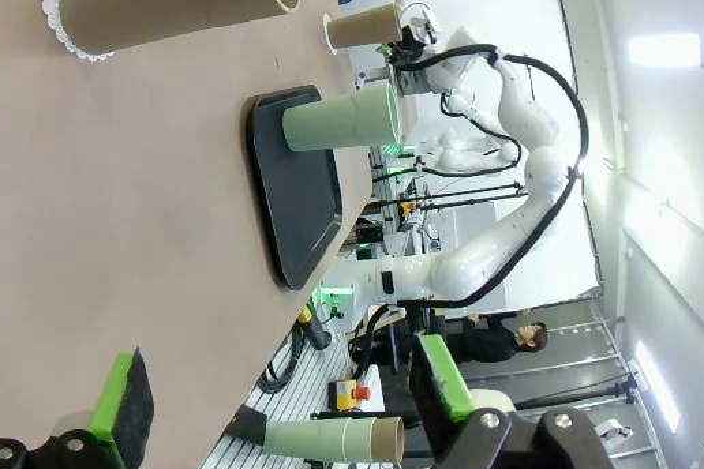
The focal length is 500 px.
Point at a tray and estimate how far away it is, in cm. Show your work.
Location: (296, 188)
Edge pixels: (276, 93), (316, 268)
Apparent span = sqrt((316 - 276)^2 + (268 - 93)^2) = 180 px
Actual span: about 26.6 cm
Depth = focal length * actual span / apparent span = 500 * 26.6 / 180 = 73.9 cm
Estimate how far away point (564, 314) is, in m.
4.273
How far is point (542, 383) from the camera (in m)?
3.698
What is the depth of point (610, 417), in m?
2.873
